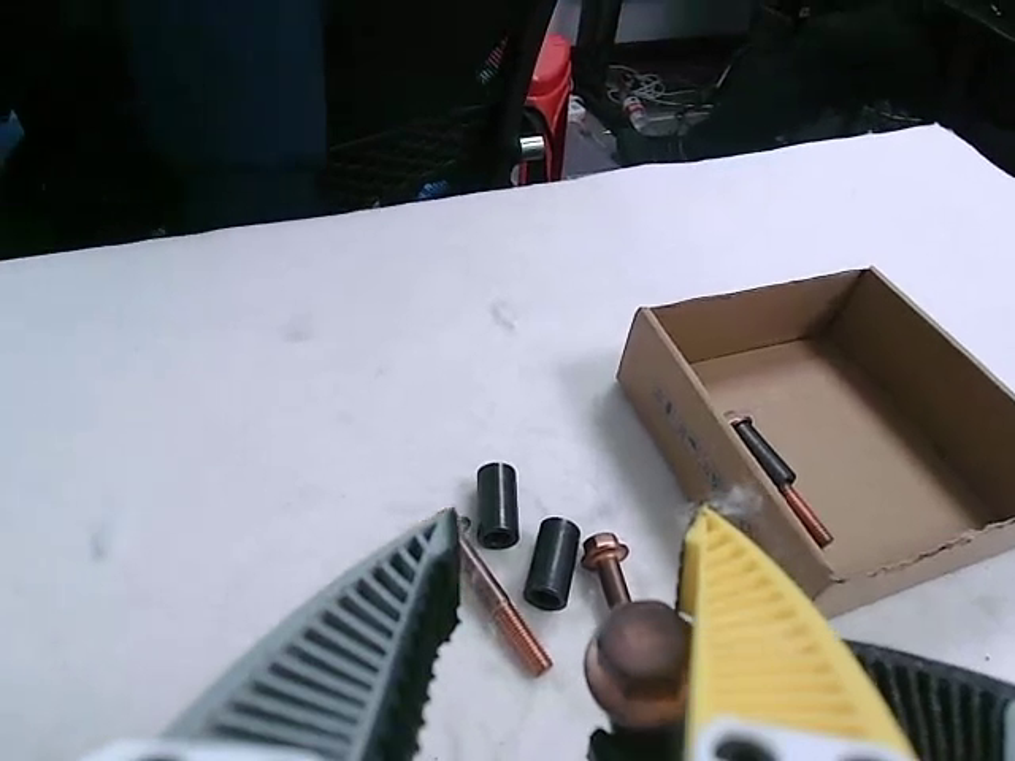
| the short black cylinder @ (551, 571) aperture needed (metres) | 0.018 |
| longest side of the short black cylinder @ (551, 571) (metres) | 0.040 |
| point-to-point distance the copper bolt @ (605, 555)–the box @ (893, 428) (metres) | 0.211 |
